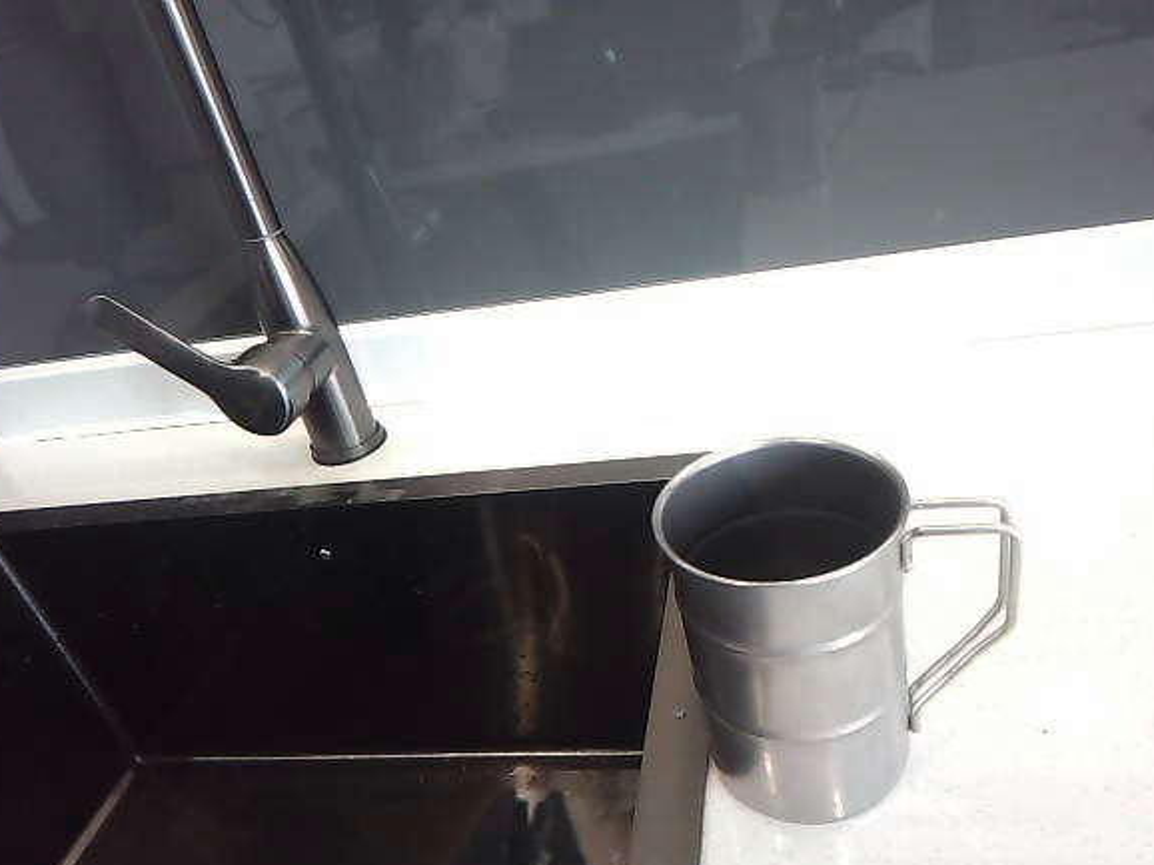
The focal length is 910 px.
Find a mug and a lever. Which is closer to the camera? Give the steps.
Mug: at (789, 538), depth ~ 31.0 cm
Lever: at (264, 388), depth ~ 49.1 cm
Comparison: 31.0 < 49.1
Closer to the camera: mug
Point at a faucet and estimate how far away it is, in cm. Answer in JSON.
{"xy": [300, 374], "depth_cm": 51.5}
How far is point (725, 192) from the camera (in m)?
0.546
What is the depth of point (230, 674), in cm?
58.9
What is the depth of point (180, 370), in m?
0.484
